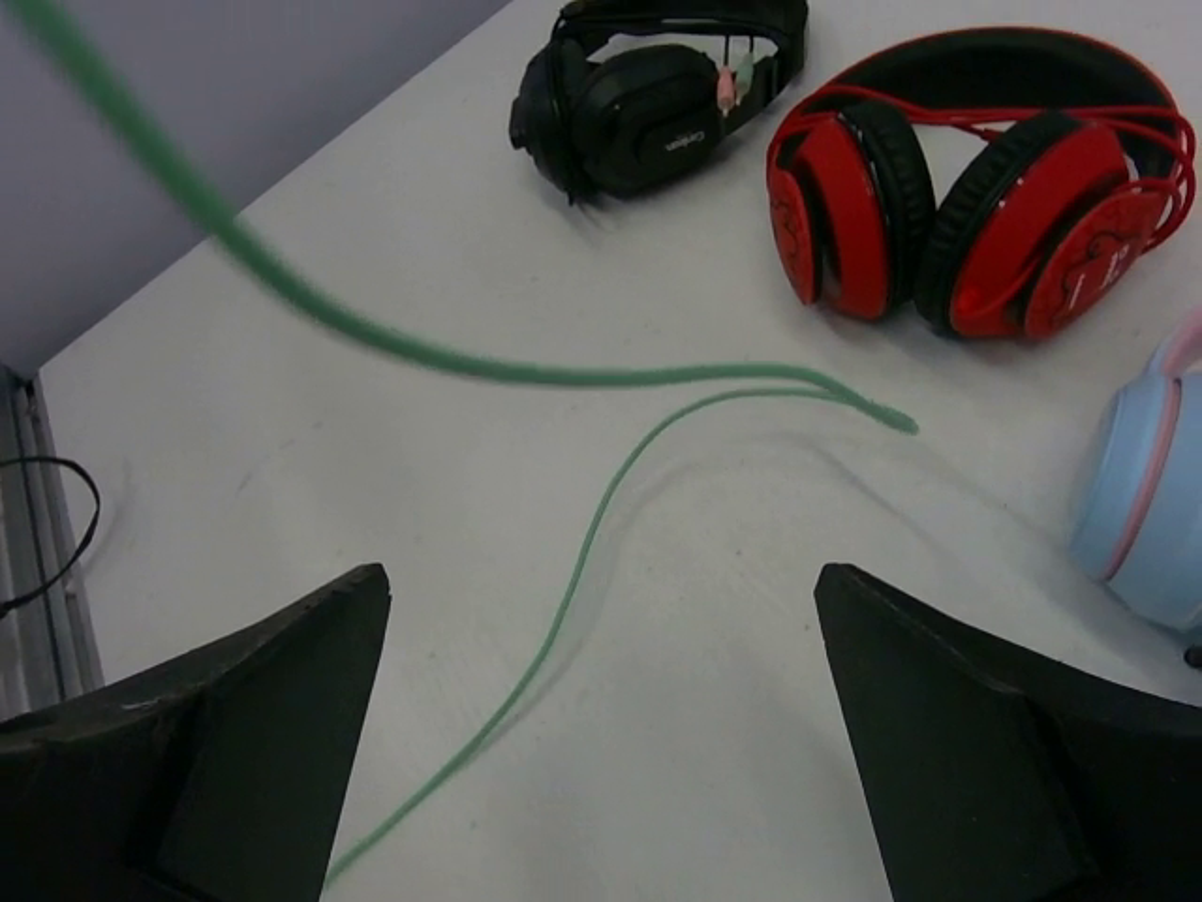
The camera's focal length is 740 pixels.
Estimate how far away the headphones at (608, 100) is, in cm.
42.1
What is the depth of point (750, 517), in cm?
31.8
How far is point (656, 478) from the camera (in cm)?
34.3
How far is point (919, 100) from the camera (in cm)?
38.3
